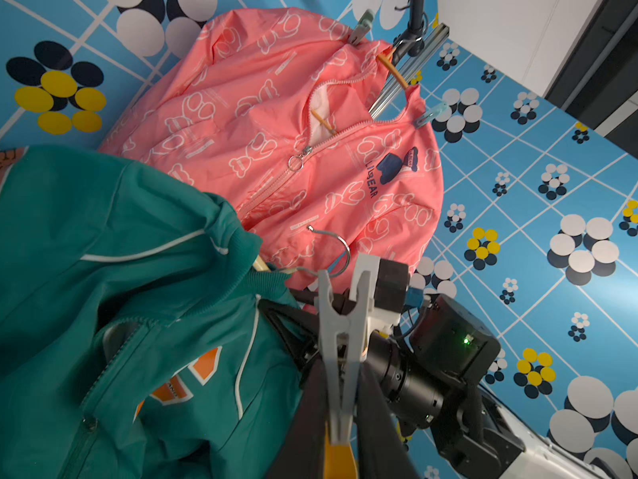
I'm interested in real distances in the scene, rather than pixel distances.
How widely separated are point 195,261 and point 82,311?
3.01 inches

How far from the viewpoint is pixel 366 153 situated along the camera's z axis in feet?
1.250

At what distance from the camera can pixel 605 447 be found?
517 mm

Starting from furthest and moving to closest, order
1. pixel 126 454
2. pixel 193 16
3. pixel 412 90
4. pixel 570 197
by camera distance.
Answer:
pixel 570 197 > pixel 193 16 > pixel 412 90 > pixel 126 454

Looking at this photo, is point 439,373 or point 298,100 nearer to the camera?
point 439,373

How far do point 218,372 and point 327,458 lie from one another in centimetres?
15.7

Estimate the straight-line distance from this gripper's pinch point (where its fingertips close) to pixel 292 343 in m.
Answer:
0.185

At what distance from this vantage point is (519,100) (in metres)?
0.626

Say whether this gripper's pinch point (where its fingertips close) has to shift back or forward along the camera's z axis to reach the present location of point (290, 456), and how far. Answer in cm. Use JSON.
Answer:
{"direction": "back", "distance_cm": 3.6}

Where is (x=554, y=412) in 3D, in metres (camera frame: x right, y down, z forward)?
(0.506, 0.348, 0.560)

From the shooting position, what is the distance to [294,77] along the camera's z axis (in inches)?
14.47

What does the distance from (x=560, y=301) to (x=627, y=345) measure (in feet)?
0.419

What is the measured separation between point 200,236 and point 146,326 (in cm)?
7.1

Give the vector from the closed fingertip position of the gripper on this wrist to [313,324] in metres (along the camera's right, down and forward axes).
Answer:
(-0.011, 0.028, 0.159)

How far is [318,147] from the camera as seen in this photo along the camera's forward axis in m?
0.380

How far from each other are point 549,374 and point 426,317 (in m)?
0.541

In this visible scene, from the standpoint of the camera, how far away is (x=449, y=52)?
2.369ft

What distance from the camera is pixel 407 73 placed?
761 millimetres

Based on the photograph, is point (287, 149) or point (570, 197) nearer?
point (287, 149)

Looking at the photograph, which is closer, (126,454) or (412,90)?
(126,454)

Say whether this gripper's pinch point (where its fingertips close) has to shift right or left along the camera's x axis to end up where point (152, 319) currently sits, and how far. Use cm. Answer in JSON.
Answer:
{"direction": "left", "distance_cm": 12.8}

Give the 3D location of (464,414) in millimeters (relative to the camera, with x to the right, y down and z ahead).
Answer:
(138, 154, 252)

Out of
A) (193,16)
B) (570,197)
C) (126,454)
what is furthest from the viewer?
(570,197)

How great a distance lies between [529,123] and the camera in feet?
2.008

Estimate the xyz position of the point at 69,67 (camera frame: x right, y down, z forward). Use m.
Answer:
(-0.330, -0.215, 0.368)

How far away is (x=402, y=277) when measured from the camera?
0.211 metres

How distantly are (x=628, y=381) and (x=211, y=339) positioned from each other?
2.563ft
